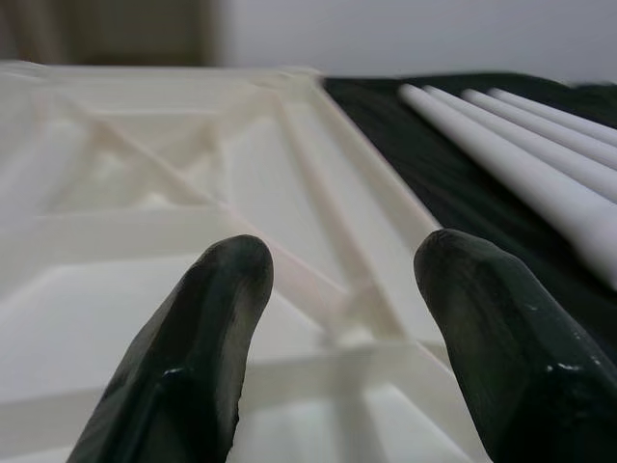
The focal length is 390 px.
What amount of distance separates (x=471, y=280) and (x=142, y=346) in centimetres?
5.9

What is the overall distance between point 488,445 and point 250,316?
0.166 ft

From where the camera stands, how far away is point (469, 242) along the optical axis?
0.084 m

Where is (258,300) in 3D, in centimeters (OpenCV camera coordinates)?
(-1.2, 1.6, 9.1)

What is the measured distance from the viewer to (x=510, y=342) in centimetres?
6.0

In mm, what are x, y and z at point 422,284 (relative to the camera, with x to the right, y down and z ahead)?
(29, 14, 100)

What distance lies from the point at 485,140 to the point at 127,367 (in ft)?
1.257

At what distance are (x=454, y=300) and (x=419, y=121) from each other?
1.506 ft

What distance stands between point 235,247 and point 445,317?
0.163ft

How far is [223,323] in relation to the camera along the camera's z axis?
0.064 metres

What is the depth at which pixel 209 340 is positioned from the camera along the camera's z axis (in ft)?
0.200

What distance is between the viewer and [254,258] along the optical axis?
0.089 metres

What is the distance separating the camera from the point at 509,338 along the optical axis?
61mm

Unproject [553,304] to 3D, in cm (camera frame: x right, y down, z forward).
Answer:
(4.1, 1.2, 6.5)

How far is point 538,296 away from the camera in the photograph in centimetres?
6.5

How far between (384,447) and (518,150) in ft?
0.964

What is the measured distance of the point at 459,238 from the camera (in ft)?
0.286

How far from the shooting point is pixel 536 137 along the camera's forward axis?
379 mm
